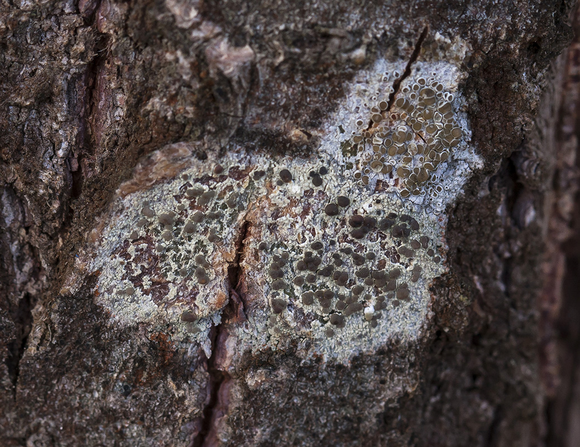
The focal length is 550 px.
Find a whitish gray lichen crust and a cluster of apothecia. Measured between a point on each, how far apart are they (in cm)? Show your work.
Whitish gray lichen crust: at (300, 228), depth ≈ 3.4 cm
Cluster of apothecia: at (408, 139), depth ≈ 3.4 cm
Offset across the image ≈ 0.9 cm
Depth offset = 3.4 - 3.4 = 0.0 cm
Distance = sqrt(offset across the image^2 + depth offset^2) = sqrt(0.9^2 + 0.0^2) = 0.9 cm
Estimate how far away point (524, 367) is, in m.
0.042
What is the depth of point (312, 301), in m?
0.035
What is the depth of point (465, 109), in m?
0.034
